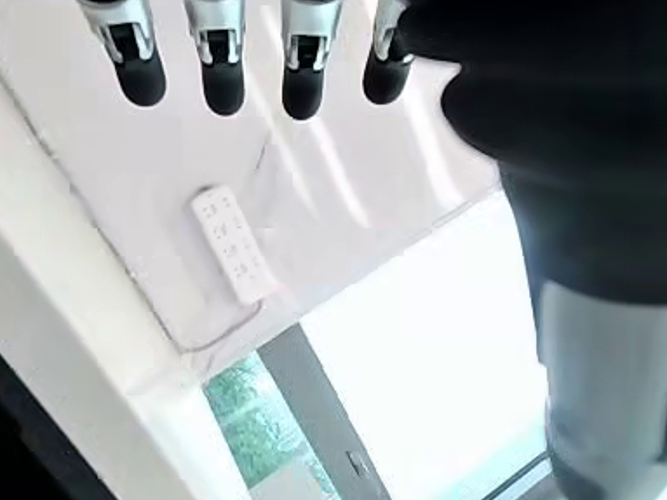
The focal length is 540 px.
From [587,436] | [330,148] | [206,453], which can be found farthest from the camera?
[330,148]

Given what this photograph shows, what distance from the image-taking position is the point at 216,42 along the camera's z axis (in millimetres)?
146

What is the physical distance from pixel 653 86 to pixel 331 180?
88.2 cm

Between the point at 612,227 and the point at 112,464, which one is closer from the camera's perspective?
the point at 612,227

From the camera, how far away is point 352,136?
929 mm

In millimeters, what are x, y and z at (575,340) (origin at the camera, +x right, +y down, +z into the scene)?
(37, 14, 85)

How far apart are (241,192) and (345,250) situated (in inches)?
8.70

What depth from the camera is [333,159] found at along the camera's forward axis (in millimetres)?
923

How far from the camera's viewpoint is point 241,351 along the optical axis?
953 mm

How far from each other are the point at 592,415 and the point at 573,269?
0.102 feet

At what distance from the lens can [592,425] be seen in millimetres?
94

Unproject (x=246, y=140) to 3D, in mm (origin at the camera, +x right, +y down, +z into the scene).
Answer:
(-144, -180, 867)

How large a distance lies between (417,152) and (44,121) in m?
0.619

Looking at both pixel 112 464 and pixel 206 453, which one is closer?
pixel 112 464

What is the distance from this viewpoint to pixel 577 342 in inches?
3.35

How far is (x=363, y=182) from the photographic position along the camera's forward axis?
0.960 m

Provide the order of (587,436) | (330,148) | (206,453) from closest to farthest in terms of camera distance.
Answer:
(587,436) < (206,453) < (330,148)

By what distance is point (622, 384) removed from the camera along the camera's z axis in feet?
0.281

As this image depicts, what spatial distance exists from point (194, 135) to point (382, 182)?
0.346 meters

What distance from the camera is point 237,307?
92.9 centimetres

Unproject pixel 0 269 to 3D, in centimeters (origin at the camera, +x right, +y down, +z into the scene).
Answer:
(-17.8, 1.0, 27.9)

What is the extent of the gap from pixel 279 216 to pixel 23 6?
0.478m
